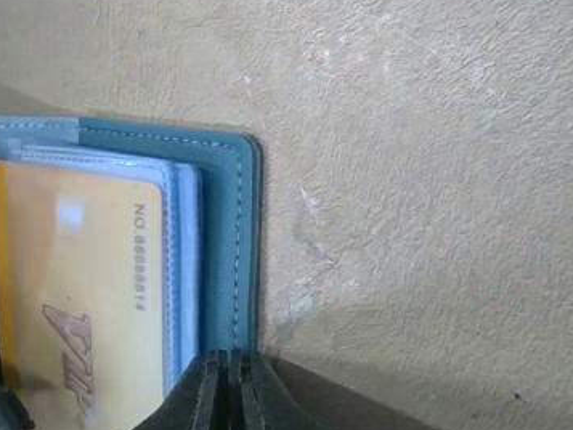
1. Find out if the spot at pixel [376, 196] is farther than 8.5 centimetres from the camera
yes
2. Tell me how far into the scene the spot at pixel [119, 74] sits, measured from the camera. Measure in centimeters. Roughly is fine. Say it as you would aloud.
seventeen centimetres
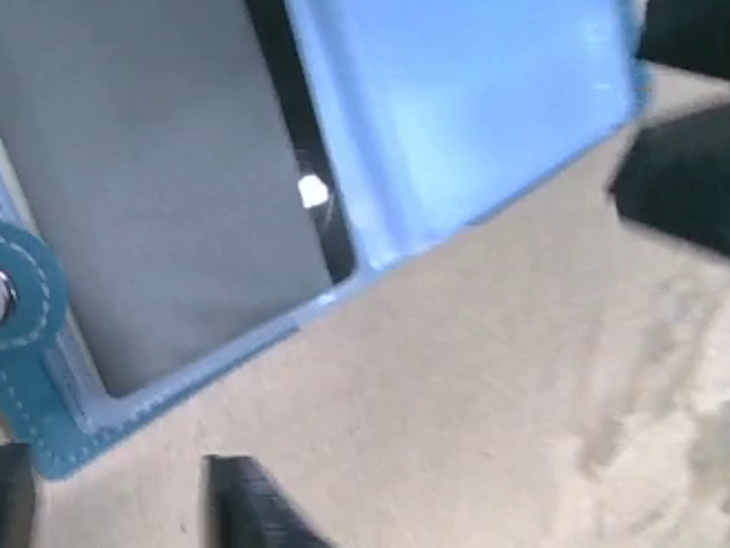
3. Find out if the spot at pixel [568, 462] is farther than 14 centimetres from the camera
yes
4. Tell me how far into the scene the spot at pixel [47, 460] sits, measured from the camera. Measure in centimeters. Roughly is fine. Say it as you would aloud.
sixteen centimetres
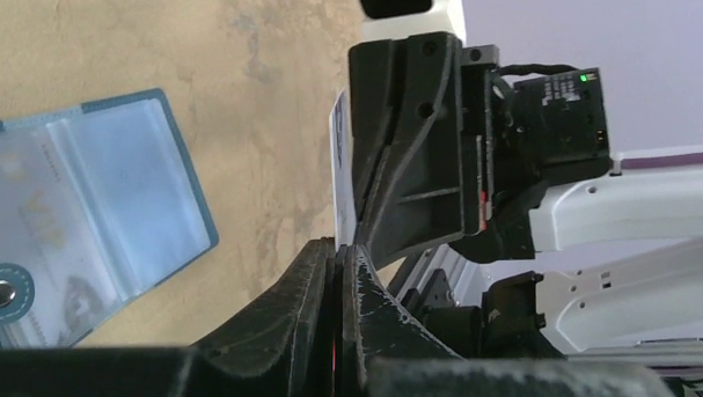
5. Find out if the spot at pixel [140, 205] is farther than 10 centimetres from the camera
yes
6. Tell me how far into the scene the spot at pixel [344, 79] sits, measured from the camera. Measure in centimeters. Roughly is fine. Say it as you would aloud.
fifty-one centimetres
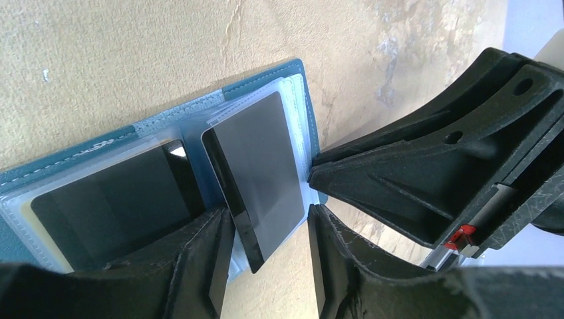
7. Find out if the spot at pixel [32, 154] is farther than 20 centimetres from the camera
no
8. Tell me how far into the scene the spot at pixel [214, 107] sits, measured from the camera. Measure in centimeters. Roughly is fine. Say it as you would aloud.
fourteen centimetres
